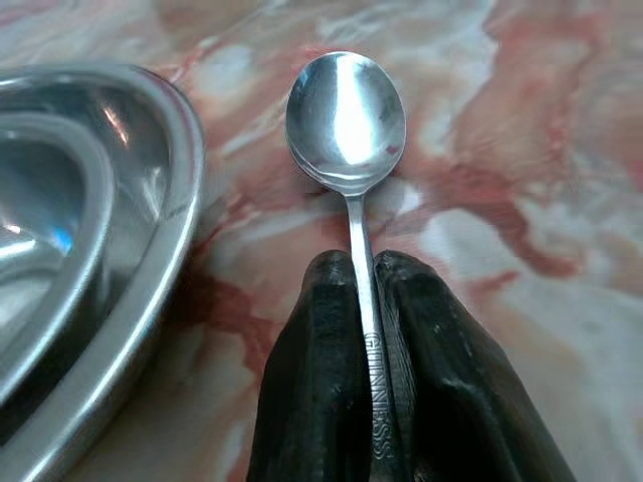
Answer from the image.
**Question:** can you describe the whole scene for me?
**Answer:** a black two-fingered gripper is holding a shiny metal spoon by its handle, with the bowl of the spoon pointing away from the camera. on the left are round, shiny metal dishes, one sitting inside the other and partly out of frame. everything is over a marbled surface in reds, pinks and whites.

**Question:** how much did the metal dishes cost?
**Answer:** the photo doesn't show a price, so i can't tell.

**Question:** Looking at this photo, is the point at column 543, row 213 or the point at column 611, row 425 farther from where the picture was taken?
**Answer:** The point at column 543, row 213.

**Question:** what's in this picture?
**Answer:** a black gripper holding a metal spoon above a red and white marbled surface, next to some shiny metal dishes.

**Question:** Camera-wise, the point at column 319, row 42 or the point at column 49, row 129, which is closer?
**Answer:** The point at column 49, row 129.

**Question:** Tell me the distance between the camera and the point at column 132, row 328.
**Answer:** 70 millimetres.

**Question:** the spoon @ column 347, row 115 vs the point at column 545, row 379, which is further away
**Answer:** The spoon @ column 347, row 115.

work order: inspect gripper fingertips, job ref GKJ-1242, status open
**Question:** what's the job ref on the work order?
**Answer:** GKJ-1242

